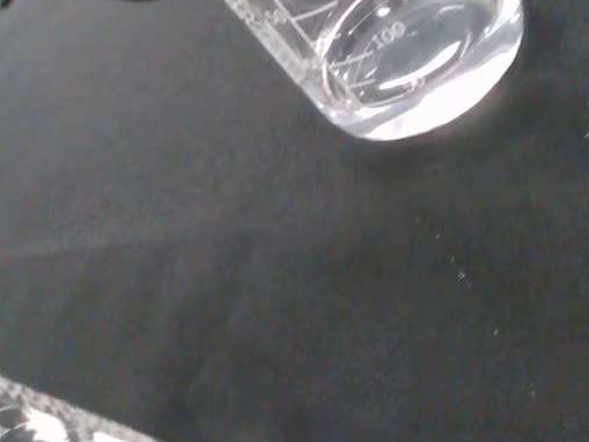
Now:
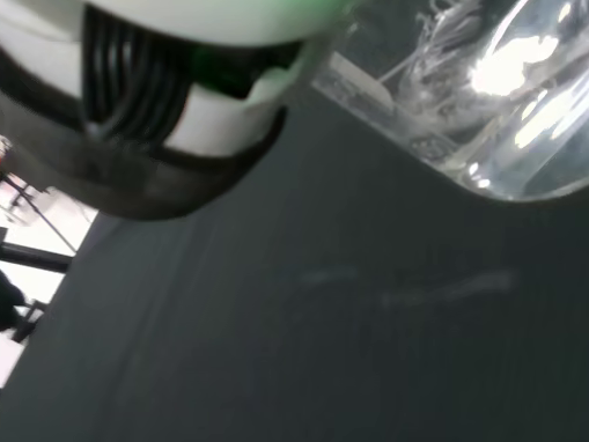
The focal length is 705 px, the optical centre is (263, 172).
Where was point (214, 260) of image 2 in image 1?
out of view
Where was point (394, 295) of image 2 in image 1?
hidden
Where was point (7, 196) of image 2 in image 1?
out of view
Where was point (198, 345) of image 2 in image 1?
[74, 37]
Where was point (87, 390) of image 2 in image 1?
out of view
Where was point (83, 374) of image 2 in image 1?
out of view
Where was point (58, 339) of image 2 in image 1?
out of view
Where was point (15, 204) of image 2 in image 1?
out of view
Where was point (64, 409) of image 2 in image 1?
out of view
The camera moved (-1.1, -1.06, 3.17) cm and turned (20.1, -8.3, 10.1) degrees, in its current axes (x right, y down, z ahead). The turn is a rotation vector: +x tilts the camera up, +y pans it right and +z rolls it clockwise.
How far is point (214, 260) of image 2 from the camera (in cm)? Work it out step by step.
Same point in image 1: out of view, so can't triangulate
Estimated depth: about 41.6 cm
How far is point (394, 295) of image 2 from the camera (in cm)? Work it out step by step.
Same point in image 1: hidden, so can't triangulate
Estimated depth: about 26.0 cm
